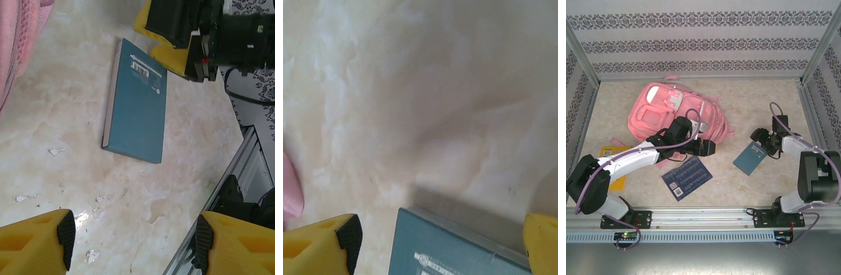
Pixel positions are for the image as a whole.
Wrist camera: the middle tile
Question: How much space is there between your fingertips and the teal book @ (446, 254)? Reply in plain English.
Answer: Measured from the fingertips, the teal book @ (446, 254) is 2.0 cm away.

